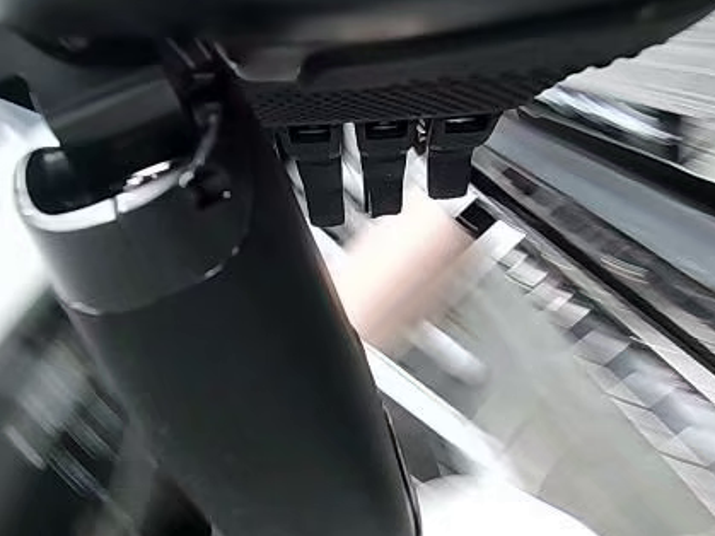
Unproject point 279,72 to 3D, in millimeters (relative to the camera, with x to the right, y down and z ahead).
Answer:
(-9, -23, 59)

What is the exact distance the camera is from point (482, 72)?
0.215ft

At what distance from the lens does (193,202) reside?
0.056 m

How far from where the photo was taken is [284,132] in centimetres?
10.8

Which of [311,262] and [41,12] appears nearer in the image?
[41,12]

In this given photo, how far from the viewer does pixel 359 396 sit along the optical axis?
3.38 inches

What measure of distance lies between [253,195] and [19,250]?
13.83 inches

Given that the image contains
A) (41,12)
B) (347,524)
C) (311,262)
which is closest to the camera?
(41,12)

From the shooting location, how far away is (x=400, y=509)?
0.105 metres

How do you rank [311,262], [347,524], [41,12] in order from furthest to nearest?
1. [347,524]
2. [311,262]
3. [41,12]

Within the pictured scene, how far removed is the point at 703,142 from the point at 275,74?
1.071 meters

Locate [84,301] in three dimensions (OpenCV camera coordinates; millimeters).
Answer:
(-32, 4, 59)

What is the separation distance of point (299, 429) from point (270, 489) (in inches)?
0.52

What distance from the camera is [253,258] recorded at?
0.064 metres

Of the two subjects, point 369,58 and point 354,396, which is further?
point 354,396

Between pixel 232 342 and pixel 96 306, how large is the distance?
17 mm

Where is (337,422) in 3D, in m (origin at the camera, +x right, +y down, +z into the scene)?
(-0.003, 0.024, 0.083)

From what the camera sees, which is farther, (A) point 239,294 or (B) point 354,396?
(B) point 354,396

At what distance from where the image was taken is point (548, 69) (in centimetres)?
6.4

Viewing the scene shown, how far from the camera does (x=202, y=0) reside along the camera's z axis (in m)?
0.046

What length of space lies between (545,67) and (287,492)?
73mm

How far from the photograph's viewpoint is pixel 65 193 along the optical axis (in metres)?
0.057

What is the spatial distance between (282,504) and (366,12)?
0.246 feet
